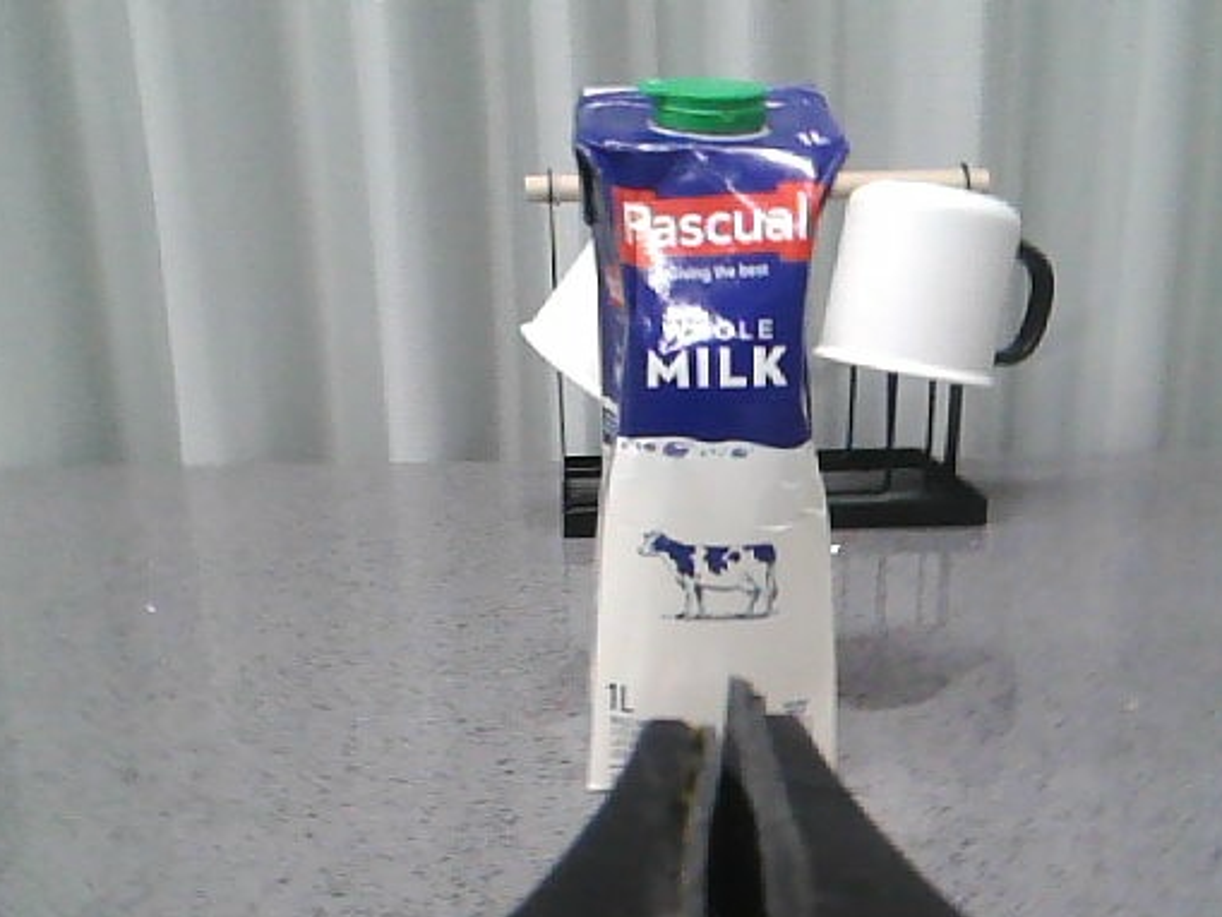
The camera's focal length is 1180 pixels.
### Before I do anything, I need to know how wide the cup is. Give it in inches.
About 3.4 inches

